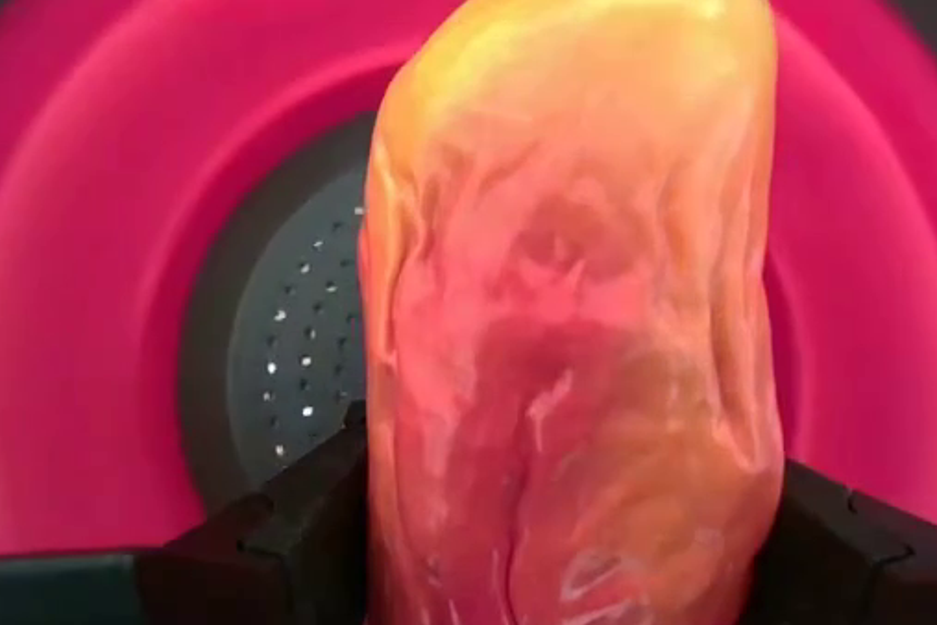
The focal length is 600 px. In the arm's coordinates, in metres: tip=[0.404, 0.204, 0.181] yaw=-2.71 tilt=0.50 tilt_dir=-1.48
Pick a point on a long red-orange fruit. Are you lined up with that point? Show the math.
Long red-orange fruit: pixel (577, 326)
Going straight down, the gripper lands at: (533, 435)
Error right in the image ≈ -0.010 m, ignoring height (the point only appears right of the landing spot because of the viewpoint)
Error up in the image ≈ 0.014 m
Image right, in the arm's axes = (cos(yaw), sin(yaw)) = (cos(-2.71), sin(-2.71)) = (-0.908, -0.418)
Image up, in the arm's axes = (-sin(yaw), cos(yaw)) = (0.418, -0.908)
Move = error right × image right + error up × image up = -0.010 × (-0.908, -0.418) + 0.014 × (0.418, -0.908) = (0.015, -0.009) m
New position = tip + move = (0.404, 0.204) + (0.015, -0.009) = (0.419, 0.195) m
Distance to move = √(0.015² + (-0.009)²) = 0.017 m
Lined up (within 0.02 m)? 0.017 < 0.02, so yes
